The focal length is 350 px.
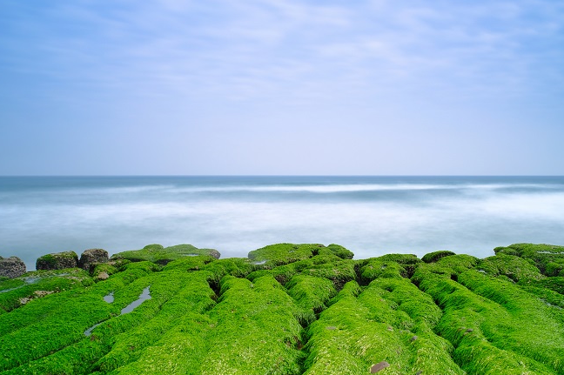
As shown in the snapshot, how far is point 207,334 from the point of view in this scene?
975cm

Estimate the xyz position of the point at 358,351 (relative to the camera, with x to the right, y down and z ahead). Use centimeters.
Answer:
(183, 393, 847)

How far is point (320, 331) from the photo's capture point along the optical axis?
9.72 meters

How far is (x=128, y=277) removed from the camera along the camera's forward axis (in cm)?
1578

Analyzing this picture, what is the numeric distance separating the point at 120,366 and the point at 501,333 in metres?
9.46

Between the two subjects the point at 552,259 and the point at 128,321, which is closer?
the point at 128,321

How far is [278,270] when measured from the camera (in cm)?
1695

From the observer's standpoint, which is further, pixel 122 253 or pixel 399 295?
pixel 122 253

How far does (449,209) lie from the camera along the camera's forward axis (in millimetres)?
57049

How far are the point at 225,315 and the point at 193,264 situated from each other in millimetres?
7425

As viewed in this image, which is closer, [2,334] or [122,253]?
[2,334]

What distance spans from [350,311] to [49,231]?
132ft

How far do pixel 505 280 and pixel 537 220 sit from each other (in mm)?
38014

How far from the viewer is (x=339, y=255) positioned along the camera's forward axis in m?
21.9

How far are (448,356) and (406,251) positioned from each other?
21.9 m

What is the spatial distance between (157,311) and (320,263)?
8589 millimetres

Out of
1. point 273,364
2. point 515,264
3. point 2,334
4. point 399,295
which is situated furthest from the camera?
point 515,264

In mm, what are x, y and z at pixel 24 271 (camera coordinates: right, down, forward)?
(-14109, 4608, 20457)

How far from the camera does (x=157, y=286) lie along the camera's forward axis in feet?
45.7

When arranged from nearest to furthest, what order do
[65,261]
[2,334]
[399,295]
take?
[2,334], [399,295], [65,261]

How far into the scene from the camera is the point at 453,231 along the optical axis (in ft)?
123

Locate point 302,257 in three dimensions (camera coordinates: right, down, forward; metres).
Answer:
(1.18, 3.92, 19.90)

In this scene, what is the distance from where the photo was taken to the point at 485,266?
17.2 metres
